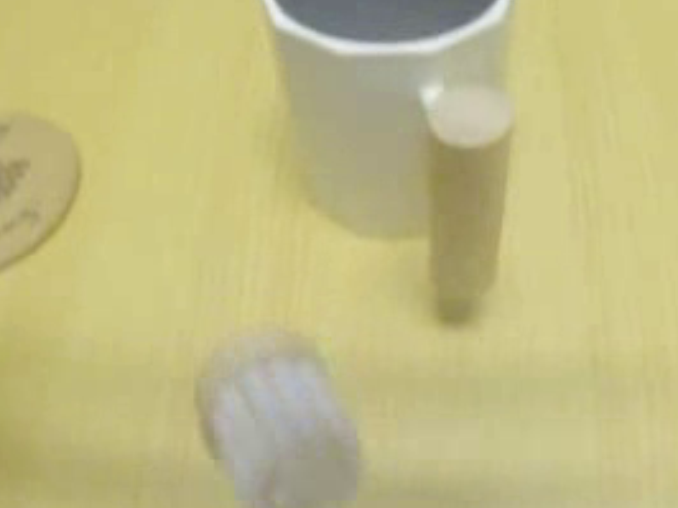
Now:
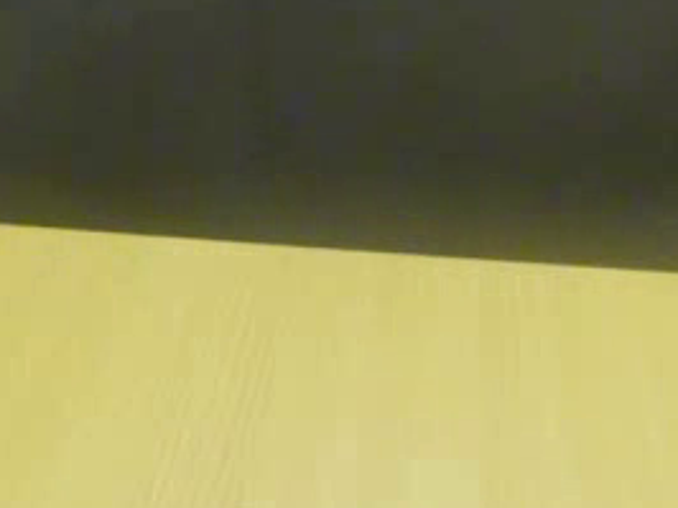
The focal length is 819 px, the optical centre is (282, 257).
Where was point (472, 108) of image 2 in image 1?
out of view
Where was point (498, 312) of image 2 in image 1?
out of view
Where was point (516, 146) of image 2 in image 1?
out of view
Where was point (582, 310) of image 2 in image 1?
out of view
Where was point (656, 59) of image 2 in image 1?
out of view
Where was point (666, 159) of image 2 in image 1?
out of view
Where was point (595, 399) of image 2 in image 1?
out of view
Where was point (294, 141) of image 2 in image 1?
out of view
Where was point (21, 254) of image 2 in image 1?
out of view
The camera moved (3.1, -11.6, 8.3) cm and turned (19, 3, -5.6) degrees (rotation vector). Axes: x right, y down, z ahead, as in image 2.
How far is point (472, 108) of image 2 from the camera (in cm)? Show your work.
Match in image 1: out of view, so can't triangulate
Depth by eye ≈ 54.0 cm
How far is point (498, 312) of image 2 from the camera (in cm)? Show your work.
Match in image 1: out of view, so can't triangulate
Depth by eye ≈ 42.3 cm
